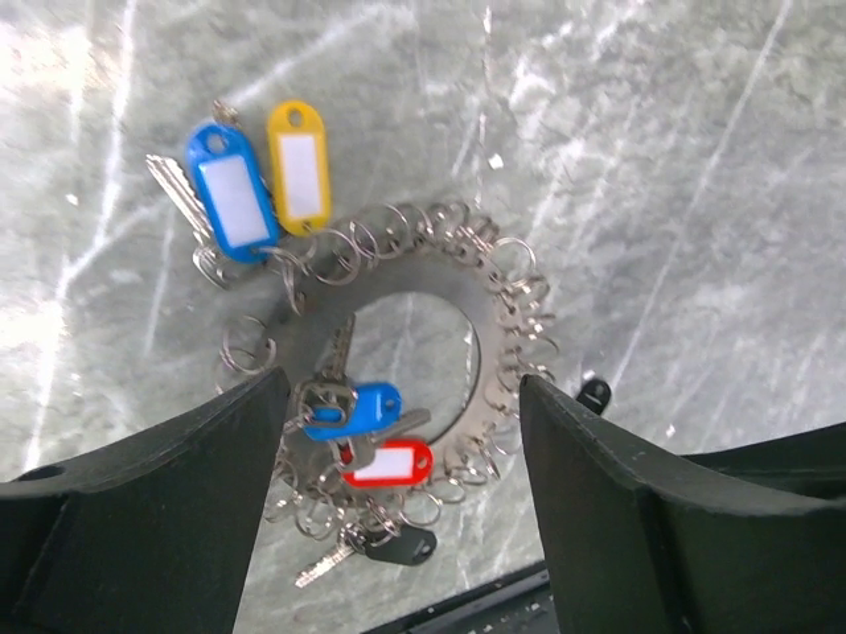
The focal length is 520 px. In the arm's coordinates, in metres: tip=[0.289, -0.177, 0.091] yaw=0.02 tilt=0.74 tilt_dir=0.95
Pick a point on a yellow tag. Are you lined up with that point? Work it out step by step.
Yellow tag: at (295, 124)
Going straight down, the gripper lands at: (317, 310)
Offset right in the image ≈ -0.006 m
Offset up in the image ≈ 0.073 m
Image right, in the arm's axes = (cos(yaw), sin(yaw)) = (cos(0.02), sin(0.02)) = (1.000, 0.020)
Image up, in the arm's axes = (-sin(yaw), cos(yaw)) = (-0.020, 1.000)
Move = offset right × image right + offset up × image up = -0.006 × (1.000, 0.020) + 0.073 × (-0.020, 1.000) = (-0.007, 0.073) m
Target = tip + move = (0.289, -0.177) + (-0.007, 0.073) = (0.282, -0.104) m
Distance to move = √((-0.007)² + 0.073²) = 0.073 m
Lined up (within 0.02 m)? 0.073 ≥ 0.02, so no
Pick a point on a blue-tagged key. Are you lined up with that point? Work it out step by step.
Blue-tagged key: at (218, 155)
Going straight down, the gripper lands at: (317, 310)
Offset right in the image ≈ -0.034 m
Offset up in the image ≈ 0.062 m
Image right, in the arm's axes = (cos(yaw), sin(yaw)) = (cos(0.02), sin(0.02)) = (1.000, 0.020)
Image up, in the arm's axes = (-sin(yaw), cos(yaw)) = (-0.020, 1.000)
Move = offset right × image right + offset up × image up = -0.034 × (1.000, 0.020) + 0.062 × (-0.020, 1.000) = (-0.035, 0.061) m
Target = tip + move = (0.289, -0.177) + (-0.035, 0.061) = (0.254, -0.116) m
Distance to move = √((-0.035)² + 0.061²) = 0.070 m
Lined up (within 0.02 m)? 0.070 ≥ 0.02, so no
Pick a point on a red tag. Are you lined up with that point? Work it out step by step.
Red tag: at (403, 462)
Going straight down, the gripper lands at: (317, 310)
Offset right in the image ≈ 0.038 m
Offset up in the image ≈ -0.083 m
Image right, in the arm's axes = (cos(yaw), sin(yaw)) = (cos(0.02), sin(0.02)) = (1.000, 0.020)
Image up, in the arm's axes = (-sin(yaw), cos(yaw)) = (-0.020, 1.000)
Move = offset right × image right + offset up × image up = 0.038 × (1.000, 0.020) + (-0.083) × (-0.020, 1.000) = (0.040, -0.082) m
Target = tip + move = (0.289, -0.177) + (0.040, -0.082) = (0.329, -0.259) m
Distance to move = √(0.040² + (-0.082)²) = 0.091 m
Lined up (within 0.02 m)? 0.091 ≥ 0.02, so no
